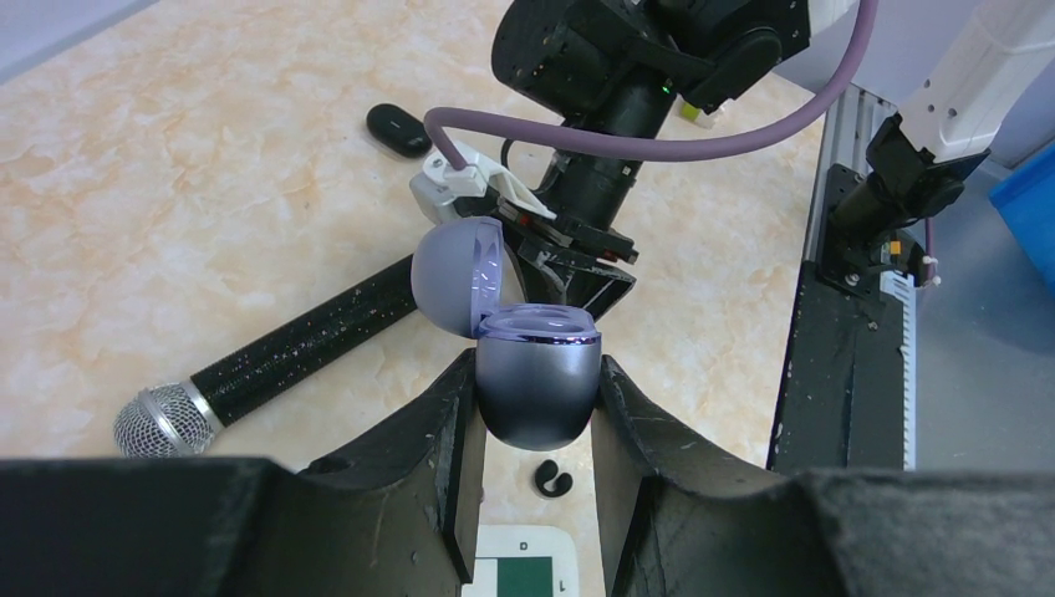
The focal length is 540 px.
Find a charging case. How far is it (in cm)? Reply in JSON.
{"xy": [536, 338], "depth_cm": 10.6}
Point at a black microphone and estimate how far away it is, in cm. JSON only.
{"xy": [169, 422], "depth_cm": 30.0}
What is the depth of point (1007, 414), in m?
0.523
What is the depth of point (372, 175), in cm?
48.6
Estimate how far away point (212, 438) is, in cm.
32.2
